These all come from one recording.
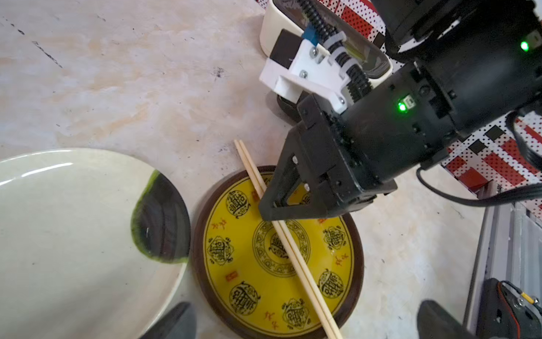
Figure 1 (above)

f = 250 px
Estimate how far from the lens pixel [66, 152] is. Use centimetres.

21.3 cm

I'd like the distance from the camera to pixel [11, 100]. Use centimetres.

24.4 cm

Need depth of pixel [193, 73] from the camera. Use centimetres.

32.8 cm

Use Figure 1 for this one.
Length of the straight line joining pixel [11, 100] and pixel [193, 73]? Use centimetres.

15.9 cm

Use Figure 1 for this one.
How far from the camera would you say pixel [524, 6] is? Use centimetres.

10.8 cm

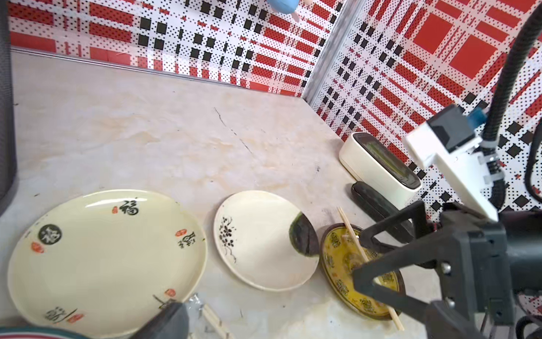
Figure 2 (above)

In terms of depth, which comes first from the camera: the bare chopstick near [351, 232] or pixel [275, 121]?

the bare chopstick near [351, 232]

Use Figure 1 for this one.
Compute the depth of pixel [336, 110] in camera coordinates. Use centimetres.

16.6 cm

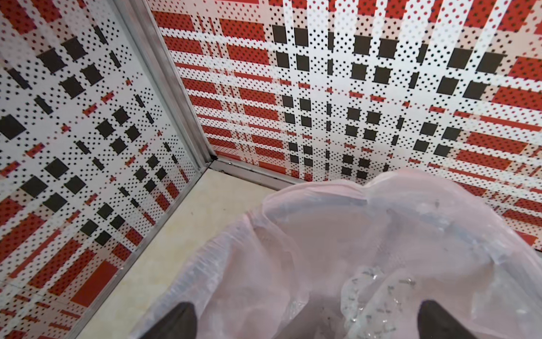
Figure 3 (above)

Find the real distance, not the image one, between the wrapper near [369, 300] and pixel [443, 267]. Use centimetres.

8.0 cm

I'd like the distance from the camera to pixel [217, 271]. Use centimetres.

13.3 cm

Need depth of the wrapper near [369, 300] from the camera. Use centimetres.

20.3 cm

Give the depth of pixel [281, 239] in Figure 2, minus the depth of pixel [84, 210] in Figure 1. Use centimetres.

15.6 cm

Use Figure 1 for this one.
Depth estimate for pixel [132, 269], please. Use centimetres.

19.0 cm

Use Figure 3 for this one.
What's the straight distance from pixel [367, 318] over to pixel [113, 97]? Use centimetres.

44.4 cm

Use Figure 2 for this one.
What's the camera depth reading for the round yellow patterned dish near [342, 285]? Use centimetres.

34.0 cm

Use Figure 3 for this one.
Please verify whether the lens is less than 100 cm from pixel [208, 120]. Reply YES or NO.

YES

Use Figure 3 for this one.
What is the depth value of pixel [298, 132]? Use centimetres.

44.9 cm

